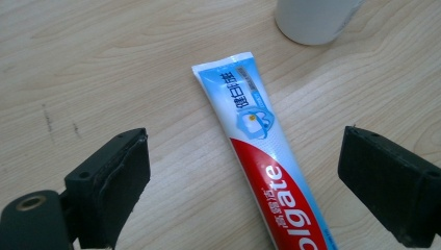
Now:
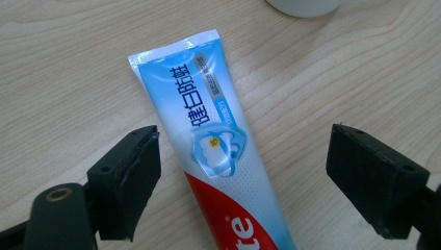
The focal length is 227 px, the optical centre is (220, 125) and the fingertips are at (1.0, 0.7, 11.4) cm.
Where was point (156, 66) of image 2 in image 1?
[210, 72]
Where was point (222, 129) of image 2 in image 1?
[257, 110]
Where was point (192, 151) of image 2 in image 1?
[237, 123]
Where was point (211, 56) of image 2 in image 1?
[248, 67]
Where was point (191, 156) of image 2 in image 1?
[237, 126]
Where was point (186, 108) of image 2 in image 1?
[232, 97]
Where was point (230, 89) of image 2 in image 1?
[261, 87]
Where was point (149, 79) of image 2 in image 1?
[206, 80]
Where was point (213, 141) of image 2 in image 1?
[251, 117]
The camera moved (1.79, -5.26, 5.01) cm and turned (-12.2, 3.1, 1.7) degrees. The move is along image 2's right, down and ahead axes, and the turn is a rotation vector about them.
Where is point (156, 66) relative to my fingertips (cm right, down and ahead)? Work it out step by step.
In image 1: (210, 72)
Lens distortion: small
With the camera's turn undone = (210, 72) rotated by (12.2, -3.1, -1.7) degrees = (194, 18)
Shift in y = 18 - 66 = -48 px
Pixels from centre = 18 - 125 = -107 px
Depth = (focal length * move down - pixels from centre * move ahead) / shift = (227 * (-5.26) - (-107) * 5.01) / (-48) = (-1194.02 - (-536.07)) / (-48) = -657.95 / (-48) = 13.7 cm
Right of the camera = (x - centre x) * depth / focal length = (156 - 220) * 13.7 / 227 = -3.9 cm
Down from the camera = (y - centre y) * depth / focal length = (66 - 125) * 13.7 / 227 = -3.6 cm
From the fingertips = (right, down, depth) - fingertips = (-3.9, -3.6, 13.7) - (1.0, 0.7, 11.4) = (-4.9, -4.3, 2.3) cm
Between the fingers? no
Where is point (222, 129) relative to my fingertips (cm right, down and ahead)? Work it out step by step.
In image 1: (257, 110)
Lens distortion: small
With the camera's turn undone = (257, 110) rotated by (12.2, -3.1, -1.7) degrees = (244, 59)
Shift in y = 59 - 129 = -70 px
Pixels from centre = 59 - 125 = -66 px
Depth = (focal length * move down - pixels from centre * move ahead) / shift = (227 * (-5.26) - (-66) * 5.01) / (-70) = (-1194.02 - (-330.66)) / (-70) = -863.36 / (-70) = 12.3 cm
Right of the camera = (x - centre x) * depth / focal length = (222 - 220) * 12.3 / 227 = 0.1 cm
Down from the camera = (y - centre y) * depth / focal length = (129 - 125) * 12.3 / 227 = 0.2 cm
From the fingertips = (right, down, depth) - fingertips = (0.1, 0.2, 12.3) - (1.0, 0.7, 11.4) = (-0.9, -0.5, 0.9) cm
Between the fingers? maybe
